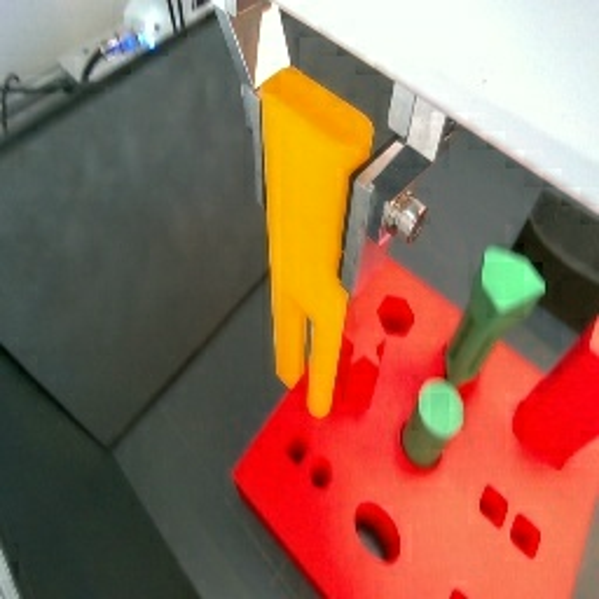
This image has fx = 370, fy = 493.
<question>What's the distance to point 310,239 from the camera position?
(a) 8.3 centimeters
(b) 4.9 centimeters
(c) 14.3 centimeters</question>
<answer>c</answer>
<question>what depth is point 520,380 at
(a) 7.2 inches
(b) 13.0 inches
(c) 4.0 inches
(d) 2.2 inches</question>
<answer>b</answer>
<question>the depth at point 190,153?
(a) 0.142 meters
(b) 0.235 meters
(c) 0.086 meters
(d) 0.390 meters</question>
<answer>d</answer>
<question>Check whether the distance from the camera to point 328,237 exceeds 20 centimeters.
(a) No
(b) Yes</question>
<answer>a</answer>
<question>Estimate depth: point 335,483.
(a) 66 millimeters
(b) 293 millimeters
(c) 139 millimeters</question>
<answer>b</answer>
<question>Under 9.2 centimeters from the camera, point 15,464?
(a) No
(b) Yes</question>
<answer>a</answer>
